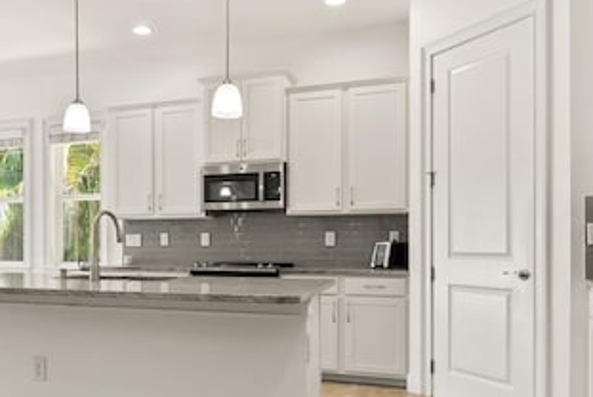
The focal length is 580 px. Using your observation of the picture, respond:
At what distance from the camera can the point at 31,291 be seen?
8.05ft

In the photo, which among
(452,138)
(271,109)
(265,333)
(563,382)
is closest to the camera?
(265,333)

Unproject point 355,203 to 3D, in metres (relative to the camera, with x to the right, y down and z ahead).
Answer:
(0.45, 0.06, 4.90)

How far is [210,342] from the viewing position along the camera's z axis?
8.35ft

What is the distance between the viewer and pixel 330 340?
468 cm

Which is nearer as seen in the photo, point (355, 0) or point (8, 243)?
point (355, 0)

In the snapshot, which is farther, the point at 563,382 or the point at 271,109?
the point at 271,109

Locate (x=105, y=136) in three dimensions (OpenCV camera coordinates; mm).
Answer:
(-1963, -634, 5772)

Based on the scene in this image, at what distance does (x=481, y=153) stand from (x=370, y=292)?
52.1 inches

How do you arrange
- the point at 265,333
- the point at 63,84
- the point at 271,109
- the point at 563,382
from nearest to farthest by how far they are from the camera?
the point at 265,333
the point at 563,382
the point at 271,109
the point at 63,84

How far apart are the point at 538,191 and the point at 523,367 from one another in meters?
1.02

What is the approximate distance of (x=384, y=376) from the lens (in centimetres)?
454

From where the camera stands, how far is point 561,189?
11.6 ft

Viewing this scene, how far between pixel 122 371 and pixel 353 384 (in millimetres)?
2411

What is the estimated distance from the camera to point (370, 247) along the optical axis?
5134mm

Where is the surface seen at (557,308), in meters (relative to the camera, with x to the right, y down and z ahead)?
(1.42, 0.63, 3.49)

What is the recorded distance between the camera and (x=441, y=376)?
4133mm

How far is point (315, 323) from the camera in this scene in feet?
9.15

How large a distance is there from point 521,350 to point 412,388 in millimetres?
963

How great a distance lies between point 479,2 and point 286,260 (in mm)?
2472

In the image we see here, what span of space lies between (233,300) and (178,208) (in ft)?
10.6

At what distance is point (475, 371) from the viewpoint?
3889 millimetres

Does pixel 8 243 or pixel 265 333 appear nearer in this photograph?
pixel 265 333
